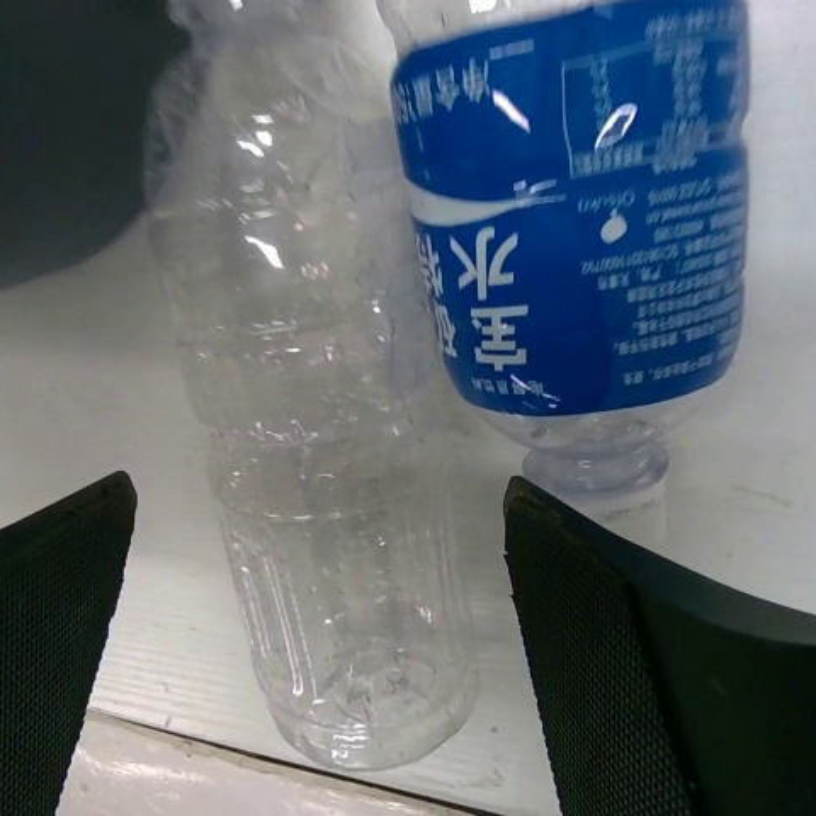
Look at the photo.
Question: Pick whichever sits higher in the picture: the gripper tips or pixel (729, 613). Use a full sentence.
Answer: In the picture, the gripper tips appear higher than pixel (729, 613).

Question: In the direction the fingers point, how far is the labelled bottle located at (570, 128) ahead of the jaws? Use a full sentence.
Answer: The axial distance from the jaws to the labelled bottle located at (570, 128) is 2.0cm.

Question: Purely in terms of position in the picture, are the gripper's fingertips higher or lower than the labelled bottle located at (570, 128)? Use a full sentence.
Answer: The gripper's fingertips are lower in the picture.

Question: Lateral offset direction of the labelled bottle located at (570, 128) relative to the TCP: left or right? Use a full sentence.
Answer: To center on the labelled bottle located at (570, 128), the arm must translate right.

